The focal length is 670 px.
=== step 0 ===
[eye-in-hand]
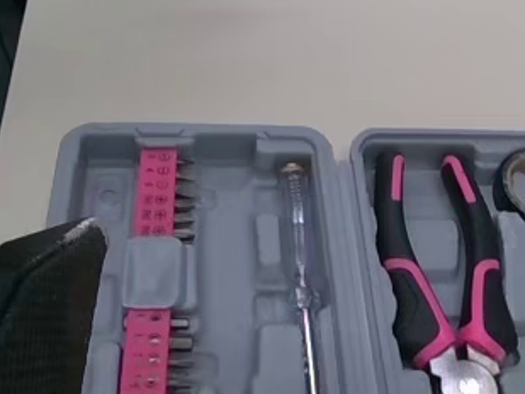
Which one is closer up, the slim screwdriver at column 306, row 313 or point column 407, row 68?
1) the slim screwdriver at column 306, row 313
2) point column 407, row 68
1)
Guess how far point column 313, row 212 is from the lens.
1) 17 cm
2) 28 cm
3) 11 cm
2)
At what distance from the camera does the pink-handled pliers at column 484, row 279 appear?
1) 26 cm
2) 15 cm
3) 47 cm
1)
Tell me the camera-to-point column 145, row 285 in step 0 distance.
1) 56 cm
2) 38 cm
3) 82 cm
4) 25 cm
4)
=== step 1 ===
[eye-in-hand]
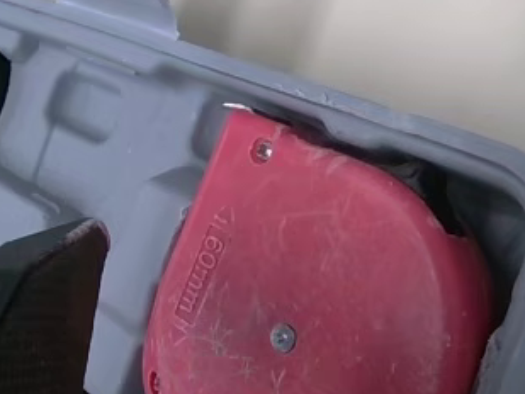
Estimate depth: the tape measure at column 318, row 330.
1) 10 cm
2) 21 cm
1)
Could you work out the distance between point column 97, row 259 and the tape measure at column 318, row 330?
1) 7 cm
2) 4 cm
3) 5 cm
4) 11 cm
2)
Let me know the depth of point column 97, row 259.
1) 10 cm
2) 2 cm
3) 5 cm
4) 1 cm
1)
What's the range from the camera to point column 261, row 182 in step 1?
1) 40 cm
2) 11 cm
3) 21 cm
2)
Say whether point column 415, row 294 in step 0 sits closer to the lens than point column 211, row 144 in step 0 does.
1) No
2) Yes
2)
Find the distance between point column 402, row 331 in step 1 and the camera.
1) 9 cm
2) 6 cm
1)
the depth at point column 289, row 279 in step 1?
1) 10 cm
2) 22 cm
1)
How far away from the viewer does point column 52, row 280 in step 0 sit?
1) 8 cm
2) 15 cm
1)
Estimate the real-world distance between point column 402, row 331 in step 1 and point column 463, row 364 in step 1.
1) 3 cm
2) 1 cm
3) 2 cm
2)
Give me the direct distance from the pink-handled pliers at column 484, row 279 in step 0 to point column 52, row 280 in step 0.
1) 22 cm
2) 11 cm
1)
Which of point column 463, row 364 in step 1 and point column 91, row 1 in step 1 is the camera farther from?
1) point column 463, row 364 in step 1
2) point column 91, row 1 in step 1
2)
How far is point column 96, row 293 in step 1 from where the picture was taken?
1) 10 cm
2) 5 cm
1)
